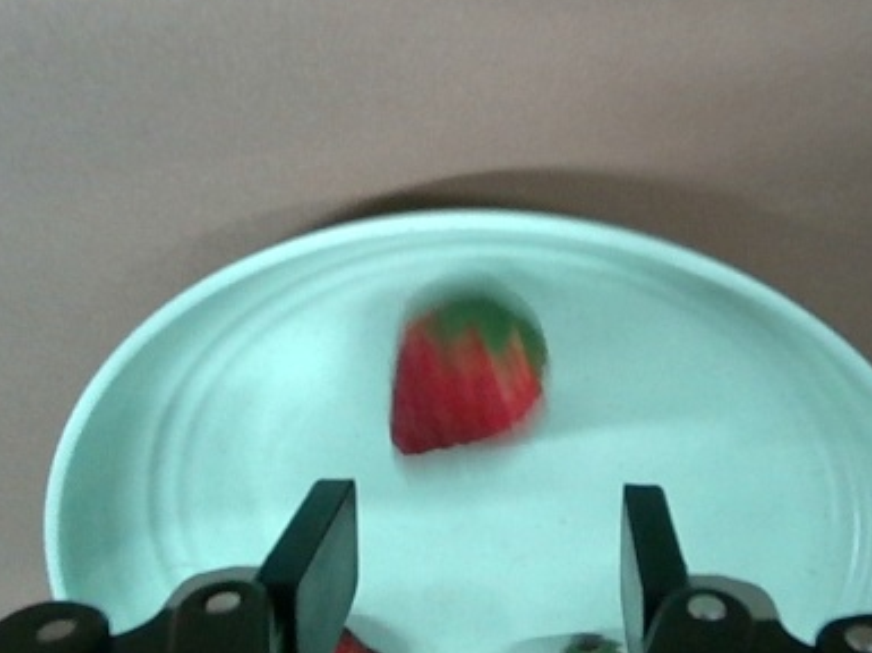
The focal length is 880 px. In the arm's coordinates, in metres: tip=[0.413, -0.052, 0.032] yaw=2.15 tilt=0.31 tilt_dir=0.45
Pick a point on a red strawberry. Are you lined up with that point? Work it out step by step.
Red strawberry: at (472, 354)
Going straight down, the gripper lands at: (501, 444)
Error right in the picture ≈ -0.005 m
Error up in the picture ≈ 0.025 m
Picture right, in the arm's axes = (cos(yaw), sin(yaw)) = (cos(2.15), sin(2.15)) = (-0.547, 0.837)
Picture up, in the arm's axes = (-sin(yaw), cos(yaw)) = (-0.837, -0.547)
Move = error right × picture right + error up × picture up = -0.005 × (-0.547, 0.837) + 0.025 × (-0.837, -0.547) = (-0.018, -0.018) m
New position = tip + move = (0.413, -0.052) + (-0.018, -0.018) = (0.395, -0.070) m
Length of the move = √((-0.018)² + (-0.018)²) = 0.025 m
Lined up (within 0.02 m)? 0.025 ≥ 0.02, so no
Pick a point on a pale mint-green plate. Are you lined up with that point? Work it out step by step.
Pale mint-green plate: at (698, 384)
Going straight down, the gripper lands at: (501, 444)
Error right in the picture ≈ 0.043 m
Error up in the picture ≈ 0.016 m
Picture right, in the arm's axes = (cos(yaw), sin(yaw)) = (cos(2.15), sin(2.15)) = (-0.547, 0.837)
Picture up, in the arm's axes = (-sin(yaw), cos(yaw)) = (-0.837, -0.547)
Move = error right × picture right + error up × picture up = 0.043 × (-0.547, 0.837) + 0.016 × (-0.837, -0.547) = (-0.037, 0.027) m
New position = tip + move = (0.413, -0.052) + (-0.037, 0.027) = (0.376, -0.025) m
Length of the move = √((-0.037)² + 0.027²) = 0.046 m
Lined up (within 0.02 m)? 0.046 ≥ 0.02, so no
